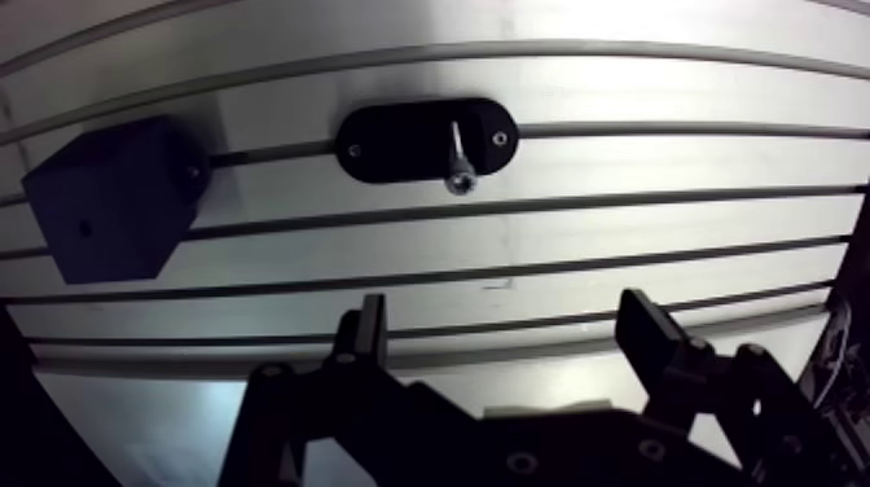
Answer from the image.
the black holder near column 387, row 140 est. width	45 mm
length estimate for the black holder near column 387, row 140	105 mm
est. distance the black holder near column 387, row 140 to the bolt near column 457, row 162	48 mm
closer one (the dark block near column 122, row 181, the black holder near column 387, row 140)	the dark block
